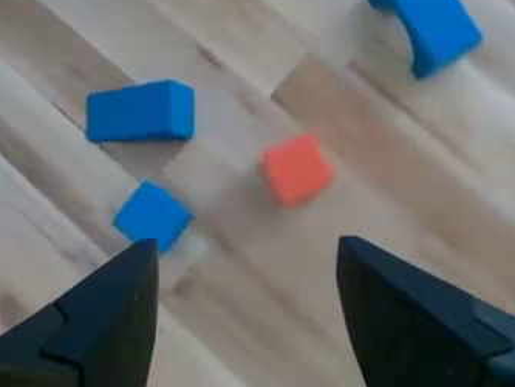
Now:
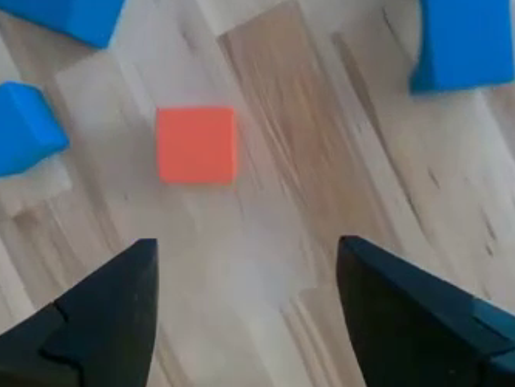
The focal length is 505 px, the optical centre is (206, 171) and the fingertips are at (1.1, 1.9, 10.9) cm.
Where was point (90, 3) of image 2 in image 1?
[172, 108]
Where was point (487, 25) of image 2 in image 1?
[451, 13]
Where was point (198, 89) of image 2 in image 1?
[271, 136]
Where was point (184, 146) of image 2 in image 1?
[291, 170]
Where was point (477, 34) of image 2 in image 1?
[447, 21]
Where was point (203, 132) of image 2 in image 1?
[299, 156]
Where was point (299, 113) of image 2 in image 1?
[348, 123]
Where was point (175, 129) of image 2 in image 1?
[279, 162]
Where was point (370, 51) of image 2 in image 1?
[377, 63]
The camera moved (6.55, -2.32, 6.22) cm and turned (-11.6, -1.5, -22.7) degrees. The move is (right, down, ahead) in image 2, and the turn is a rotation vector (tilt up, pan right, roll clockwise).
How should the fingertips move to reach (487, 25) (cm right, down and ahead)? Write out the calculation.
Match in image 1: (451, 13)
Lens distortion: small
With the camera's turn undone = (451, 13) rotated by (11.6, 1.5, 22.7) degrees = (551, 15)
Disparity in x = 551 − 487 = 64 px
Pixels from centre = 551 − 206 = 345 px
Depth = (focal length × move right − pixels from centre × move ahead) / disparity = (505 × 6.55 − 345 × 6.22) / 64 = (3307.75 − 2145.9) / 64 = 1161.85 / 64 = 18.2 cm
Right of the camera = (x − centre x) × depth / focal length = (487 − 206) × 18.2 / 505 = 10.1 cm
Down from the camera = (y − centre y) × depth / focal length = (25 − 171) × 18.2 / 505 = -5.3 cm
Offset = (right, down, depth) − fingertips = (10.1, -5.3, 18.2) − (1.1, 1.9, 10.9) = (9.0, -7.2, 7.3) cm
Would closing now pinch that exact spot? no
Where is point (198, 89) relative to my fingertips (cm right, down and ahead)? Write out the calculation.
Match in image 1: (271, 136)
Lens distortion: small
With the camera's turn undone = (271, 136) rotated by (11.6, 1.5, 22.7) degrees = (316, 65)
Disparity in x = 316 − 198 = 118 px
Pixels from centre = 316 − 206 = 110 px
Depth = (focal length × move right − pixels from centre × move ahead) / disparity = (505 × 6.55 − 110 × 6.22) / 118 = (3307.75 − 684.2) / 118 = 2623.55 / 118 = 22.2 cm
Right of the camera = (x − centre x) × depth / focal length = (198 − 206) × 22.2 / 505 = -0.4 cm
Down from the camera = (y − centre y) × depth / focal length = (89 − 171) × 22.2 / 505 = -3.6 cm
Offset = (right, down, depth) − fingertips = (-0.4, -3.6, 22.2) − (1.1, 1.9, 10.9) = (-1.5, -5.5, 11.3) cm
Would closing now pinch that exact spot? no
